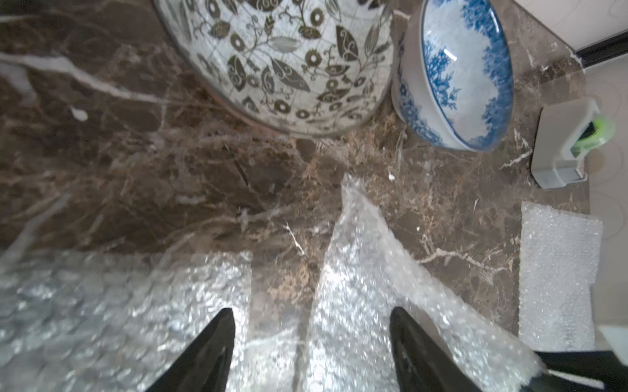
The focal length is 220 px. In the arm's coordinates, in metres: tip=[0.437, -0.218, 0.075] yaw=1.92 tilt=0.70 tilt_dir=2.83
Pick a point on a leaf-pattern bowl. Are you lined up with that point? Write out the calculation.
Leaf-pattern bowl: at (289, 60)
Going straight down, the gripper lands at: (270, 282)
Offset right in the picture ≈ 0.007 m
Offset up in the picture ≈ 0.137 m
Picture right, in the arm's axes = (cos(yaw), sin(yaw)) = (cos(1.92), sin(1.92)) = (-0.342, 0.940)
Picture up, in the arm's axes = (-sin(yaw), cos(yaw)) = (-0.940, -0.342)
Move = offset right × picture right + offset up × picture up = 0.007 × (-0.342, 0.940) + 0.137 × (-0.940, -0.342) = (-0.131, -0.040) m
New position = tip + move = (0.437, -0.218) + (-0.131, -0.040) = (0.306, -0.258) m
Length of the move = √((-0.131)² + (-0.040)²) = 0.137 m
Lined up (within 0.02 m)? 0.137 ≥ 0.02, so no
